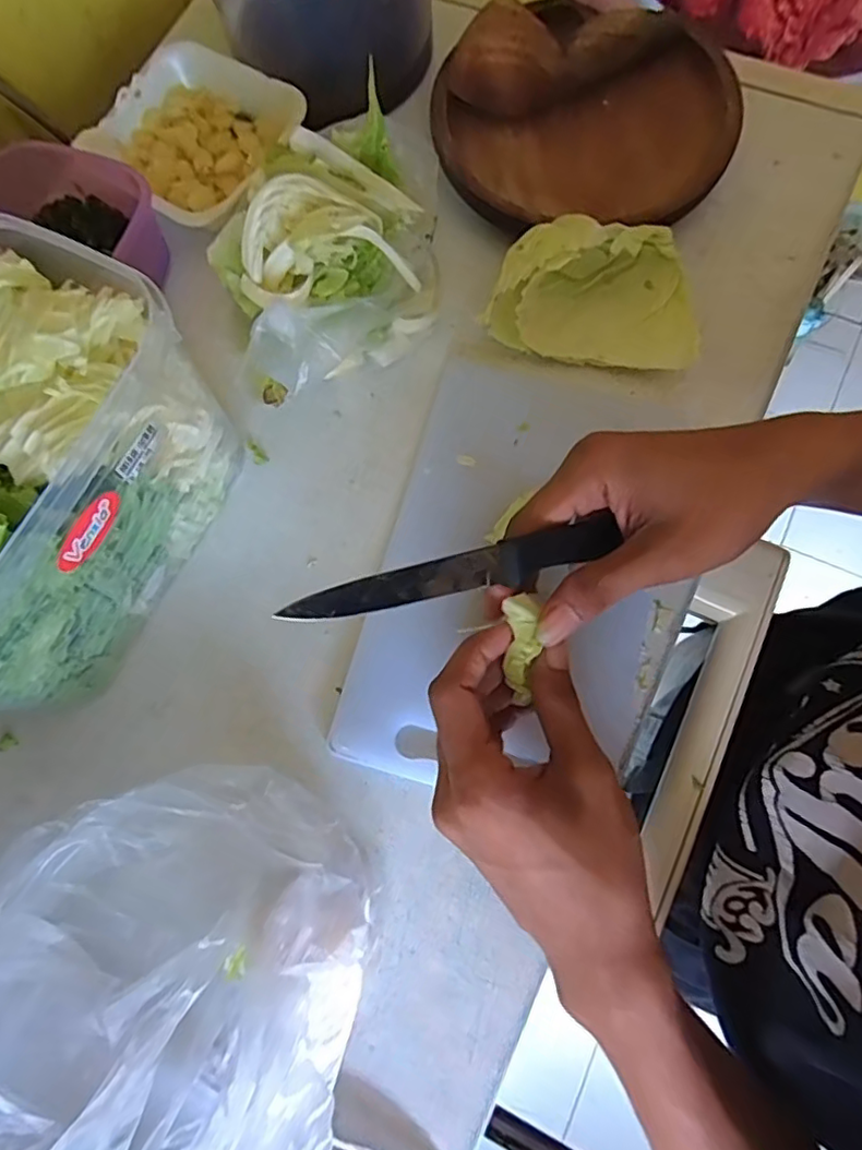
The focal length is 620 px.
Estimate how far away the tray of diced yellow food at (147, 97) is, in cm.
41.9
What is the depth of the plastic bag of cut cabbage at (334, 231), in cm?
36.2
